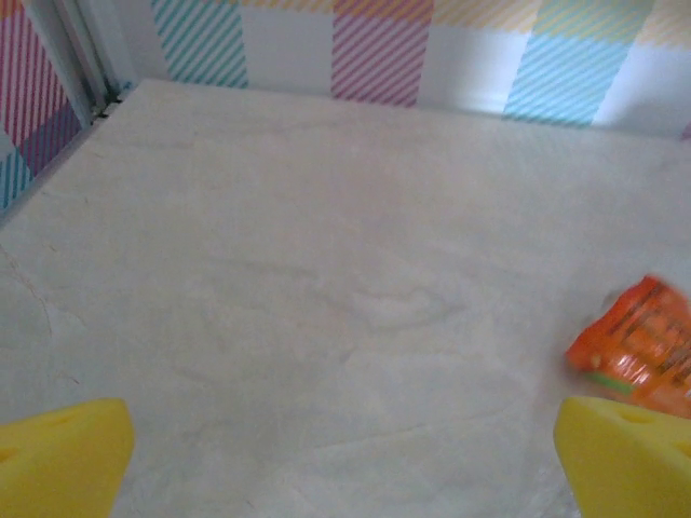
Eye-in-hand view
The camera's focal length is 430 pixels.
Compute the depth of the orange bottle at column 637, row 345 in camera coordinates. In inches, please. 7.7 inches.
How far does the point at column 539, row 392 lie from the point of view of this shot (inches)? 9.2 inches.
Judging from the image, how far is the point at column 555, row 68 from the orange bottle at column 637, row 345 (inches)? 11.6 inches.
